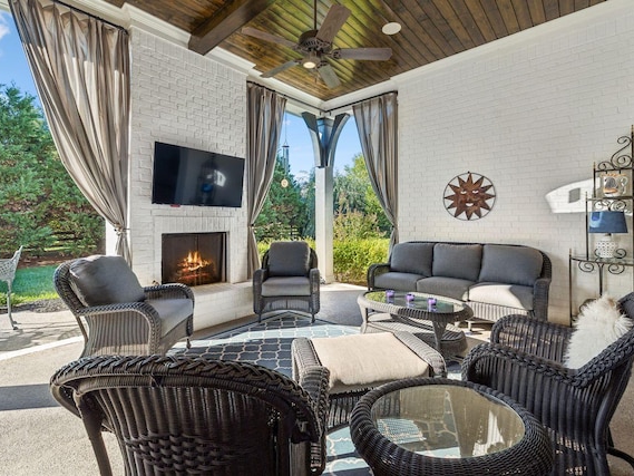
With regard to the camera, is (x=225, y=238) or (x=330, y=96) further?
(x=330, y=96)

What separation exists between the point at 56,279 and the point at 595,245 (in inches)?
204

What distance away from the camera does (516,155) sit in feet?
14.3

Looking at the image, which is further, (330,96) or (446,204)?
(330,96)

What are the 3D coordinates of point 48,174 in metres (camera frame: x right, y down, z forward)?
(-3.71, -0.88, 4.74)

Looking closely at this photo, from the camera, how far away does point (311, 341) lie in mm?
2169

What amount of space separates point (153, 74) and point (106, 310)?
2794 mm

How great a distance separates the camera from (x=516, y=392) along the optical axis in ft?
5.09

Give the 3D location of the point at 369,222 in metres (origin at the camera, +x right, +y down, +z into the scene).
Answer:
(1.12, -0.34, 7.30)

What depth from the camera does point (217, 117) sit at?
458cm

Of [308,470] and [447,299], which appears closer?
[308,470]

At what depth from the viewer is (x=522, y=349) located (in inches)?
78.3

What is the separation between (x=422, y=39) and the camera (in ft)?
14.1

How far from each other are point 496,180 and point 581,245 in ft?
4.11

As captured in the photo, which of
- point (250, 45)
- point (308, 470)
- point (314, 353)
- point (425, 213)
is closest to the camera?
point (308, 470)

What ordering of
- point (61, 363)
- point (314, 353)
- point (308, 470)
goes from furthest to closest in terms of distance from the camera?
point (61, 363) → point (314, 353) → point (308, 470)

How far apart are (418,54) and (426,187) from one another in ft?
6.10

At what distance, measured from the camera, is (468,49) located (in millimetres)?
4576

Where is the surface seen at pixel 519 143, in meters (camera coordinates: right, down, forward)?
(2.60, -1.21, 4.34)

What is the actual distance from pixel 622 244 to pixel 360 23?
3785 millimetres

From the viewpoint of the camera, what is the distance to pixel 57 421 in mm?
2066

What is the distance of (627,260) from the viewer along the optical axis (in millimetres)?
3536

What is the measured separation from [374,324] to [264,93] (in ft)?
12.5
